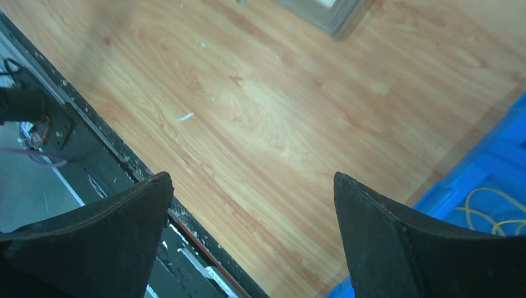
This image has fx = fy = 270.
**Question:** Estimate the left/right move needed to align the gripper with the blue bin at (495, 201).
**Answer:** right: 23.0 centimeters

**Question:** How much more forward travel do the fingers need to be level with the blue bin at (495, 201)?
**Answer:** 4.0 centimeters

